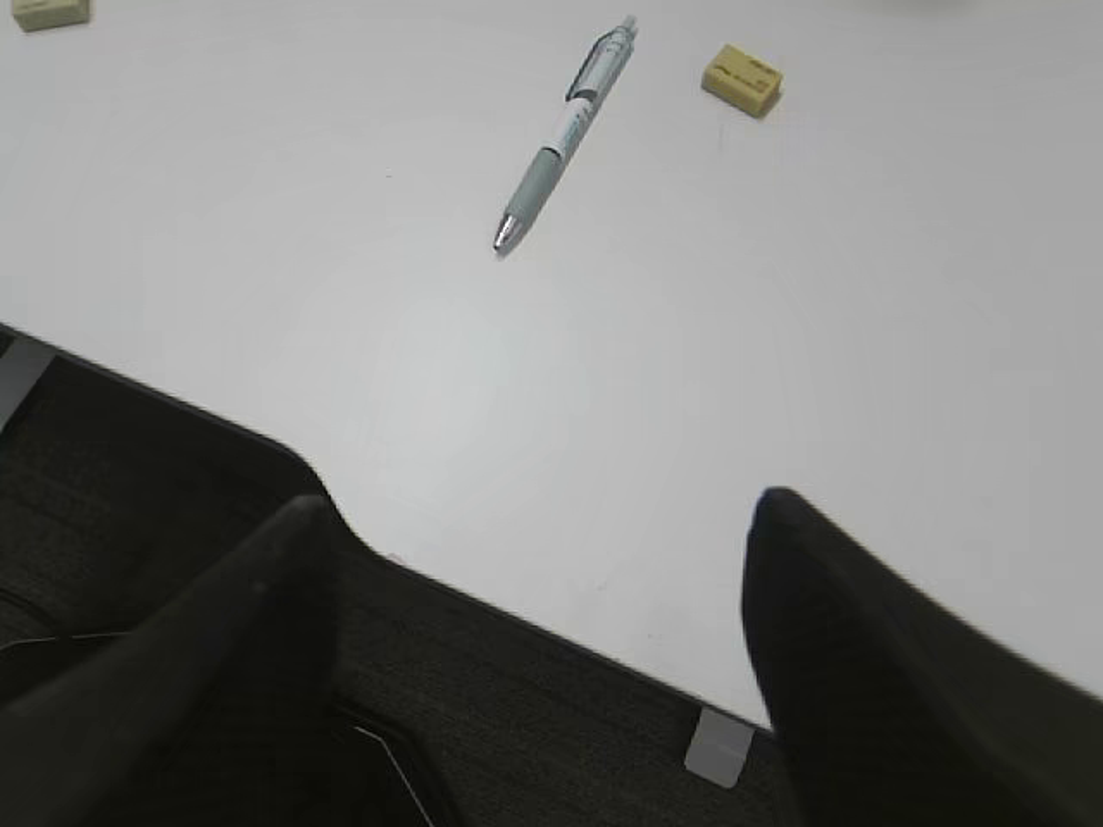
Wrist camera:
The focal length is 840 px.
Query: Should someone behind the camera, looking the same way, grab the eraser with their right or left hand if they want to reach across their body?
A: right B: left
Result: B: left
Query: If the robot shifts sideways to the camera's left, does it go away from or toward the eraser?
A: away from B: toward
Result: A: away from
